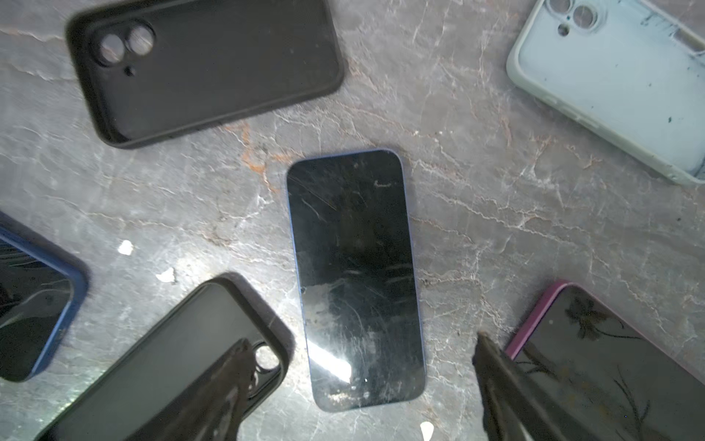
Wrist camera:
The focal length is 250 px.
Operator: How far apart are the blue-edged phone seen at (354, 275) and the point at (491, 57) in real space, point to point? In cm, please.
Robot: approx 15.7 centimetres
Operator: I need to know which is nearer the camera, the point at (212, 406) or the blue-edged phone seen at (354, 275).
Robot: The point at (212, 406) sits closer.
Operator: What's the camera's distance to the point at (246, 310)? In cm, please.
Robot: 15.1 centimetres.
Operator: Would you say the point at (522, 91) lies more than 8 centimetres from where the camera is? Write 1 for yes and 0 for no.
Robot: 1
